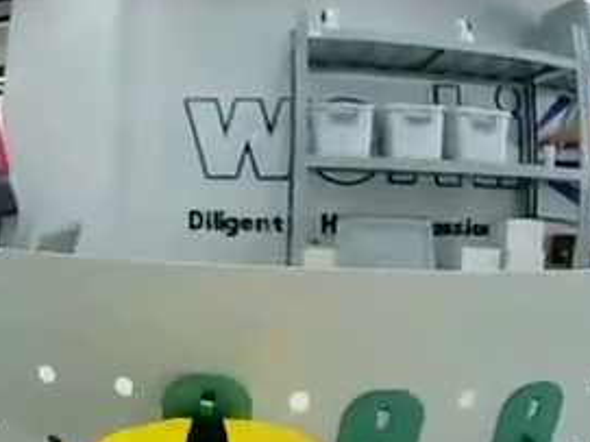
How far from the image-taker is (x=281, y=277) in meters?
0.120

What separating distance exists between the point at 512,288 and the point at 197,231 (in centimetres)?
248.9

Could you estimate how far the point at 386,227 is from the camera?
6.725 ft

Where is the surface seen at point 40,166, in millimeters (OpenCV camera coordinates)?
(-1362, -293, 2198)

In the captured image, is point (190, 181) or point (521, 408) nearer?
point (521, 408)

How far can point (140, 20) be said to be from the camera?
243.8cm

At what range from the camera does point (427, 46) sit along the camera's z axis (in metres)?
1.998

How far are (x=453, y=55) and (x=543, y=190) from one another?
1.075 metres

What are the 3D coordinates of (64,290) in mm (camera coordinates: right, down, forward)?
(-65, 21, 118)

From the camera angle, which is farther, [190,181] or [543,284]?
[190,181]

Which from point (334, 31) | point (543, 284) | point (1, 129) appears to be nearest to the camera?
point (543, 284)

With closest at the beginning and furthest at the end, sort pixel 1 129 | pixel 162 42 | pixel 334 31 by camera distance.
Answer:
pixel 334 31
pixel 1 129
pixel 162 42

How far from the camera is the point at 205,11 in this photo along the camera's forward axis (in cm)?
245.7

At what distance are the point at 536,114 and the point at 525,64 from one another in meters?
0.536

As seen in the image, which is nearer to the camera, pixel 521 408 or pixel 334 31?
pixel 521 408

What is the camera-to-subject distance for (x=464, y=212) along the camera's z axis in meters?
2.602

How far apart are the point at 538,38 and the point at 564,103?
1.454ft

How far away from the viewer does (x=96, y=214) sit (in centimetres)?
225.1

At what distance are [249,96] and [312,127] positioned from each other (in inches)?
25.61

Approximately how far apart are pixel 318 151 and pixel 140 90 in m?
1.170

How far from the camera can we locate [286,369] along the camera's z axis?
0.122 m

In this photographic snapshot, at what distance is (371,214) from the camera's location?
257.7 cm

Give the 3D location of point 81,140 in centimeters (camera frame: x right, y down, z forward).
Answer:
(-111.1, -42.6, 220.8)
